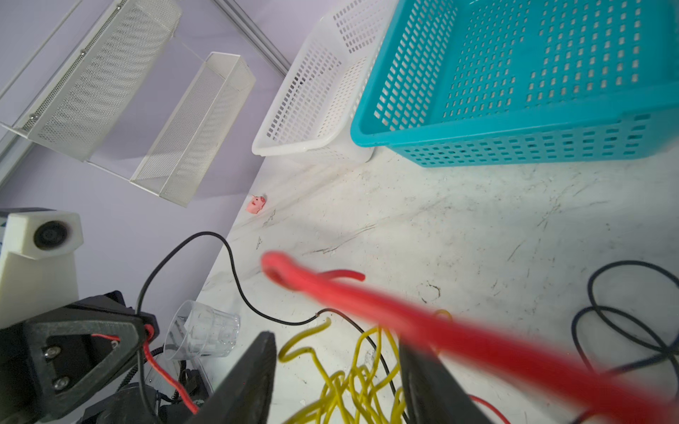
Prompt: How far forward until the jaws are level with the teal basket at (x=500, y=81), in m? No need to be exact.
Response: 0.25 meters

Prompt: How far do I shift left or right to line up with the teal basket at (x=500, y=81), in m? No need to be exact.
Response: 0.20 meters to the right

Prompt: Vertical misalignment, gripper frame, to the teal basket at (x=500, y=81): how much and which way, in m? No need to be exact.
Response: 0.08 meters up

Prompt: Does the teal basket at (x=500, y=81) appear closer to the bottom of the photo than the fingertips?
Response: no

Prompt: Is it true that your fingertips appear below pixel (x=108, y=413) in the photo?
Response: no

